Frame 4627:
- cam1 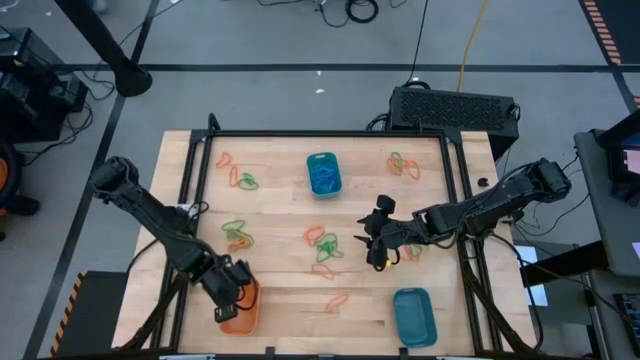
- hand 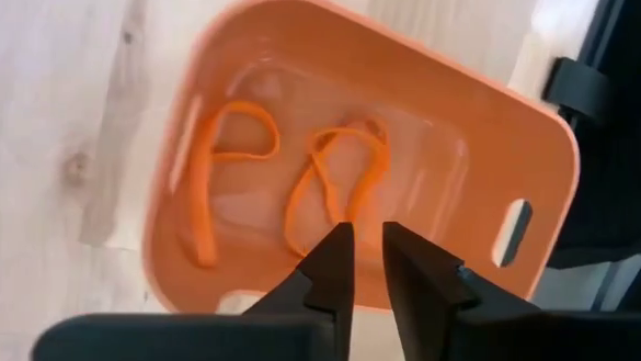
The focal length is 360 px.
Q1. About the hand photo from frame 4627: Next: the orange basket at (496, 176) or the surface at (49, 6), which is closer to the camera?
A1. the surface at (49, 6)

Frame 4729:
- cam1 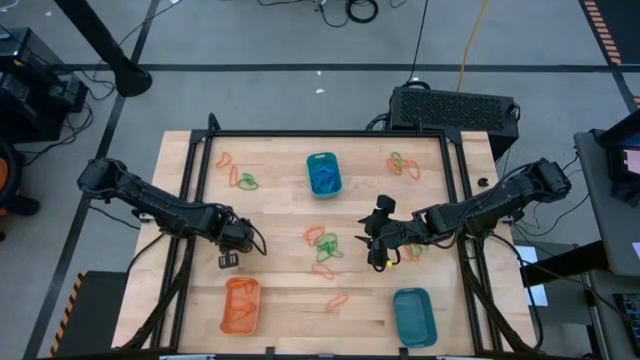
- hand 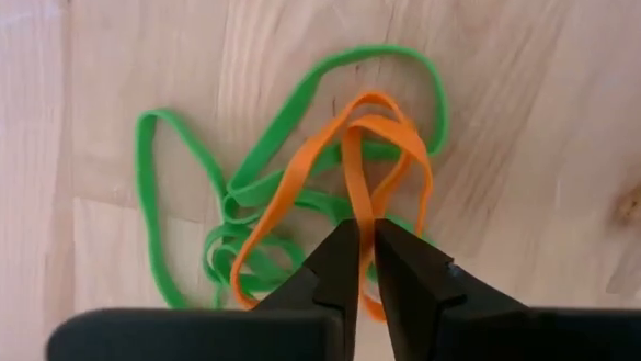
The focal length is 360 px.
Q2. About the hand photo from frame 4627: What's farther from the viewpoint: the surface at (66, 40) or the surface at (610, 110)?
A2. the surface at (610, 110)

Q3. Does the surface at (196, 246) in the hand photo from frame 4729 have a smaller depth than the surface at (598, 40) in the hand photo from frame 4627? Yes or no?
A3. yes

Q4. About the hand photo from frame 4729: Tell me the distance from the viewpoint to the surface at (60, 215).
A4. ~12.6 centimeters

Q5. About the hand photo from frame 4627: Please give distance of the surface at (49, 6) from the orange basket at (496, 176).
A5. ~19.8 centimeters

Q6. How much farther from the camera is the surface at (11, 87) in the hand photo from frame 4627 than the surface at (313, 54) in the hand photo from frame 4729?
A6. 2.7 centimeters

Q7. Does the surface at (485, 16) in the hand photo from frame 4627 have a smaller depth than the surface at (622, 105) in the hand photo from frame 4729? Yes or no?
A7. no

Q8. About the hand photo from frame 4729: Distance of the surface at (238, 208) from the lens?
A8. ~11.8 centimeters

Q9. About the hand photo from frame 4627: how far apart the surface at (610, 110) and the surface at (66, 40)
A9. ~28.7 centimeters

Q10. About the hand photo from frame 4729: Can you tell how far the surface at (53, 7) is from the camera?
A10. ~10.5 centimeters

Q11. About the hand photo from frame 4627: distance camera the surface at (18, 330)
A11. ~15.0 centimeters

